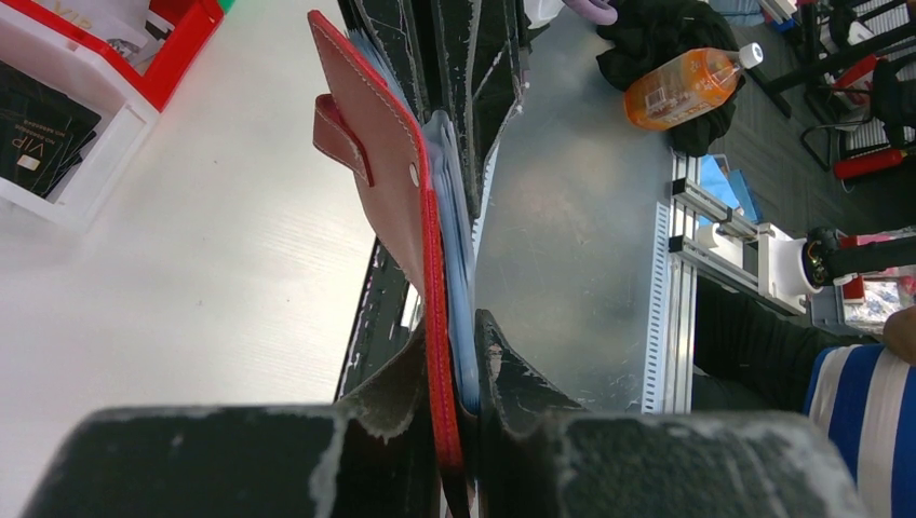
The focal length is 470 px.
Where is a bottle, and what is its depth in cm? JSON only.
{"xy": [685, 89], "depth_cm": 70.6}
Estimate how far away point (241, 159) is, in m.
0.454
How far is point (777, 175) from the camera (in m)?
2.991
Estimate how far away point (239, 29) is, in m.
0.472
